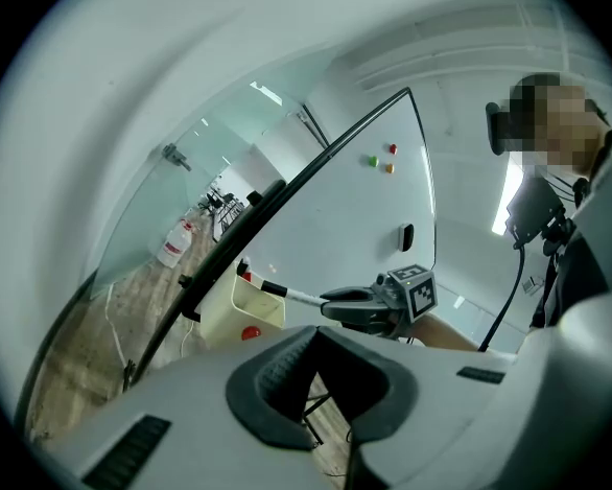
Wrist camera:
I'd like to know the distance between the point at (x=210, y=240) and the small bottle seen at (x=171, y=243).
Approx. 1.7 m.
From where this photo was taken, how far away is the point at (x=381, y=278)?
Approx. 0.3 m.
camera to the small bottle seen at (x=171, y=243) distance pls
Approx. 1.3 m.
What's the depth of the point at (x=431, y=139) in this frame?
Approx. 1.7 m.
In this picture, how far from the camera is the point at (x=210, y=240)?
Approx. 3.0 m.
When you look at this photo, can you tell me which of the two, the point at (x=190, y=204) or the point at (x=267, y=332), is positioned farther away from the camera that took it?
The point at (x=190, y=204).
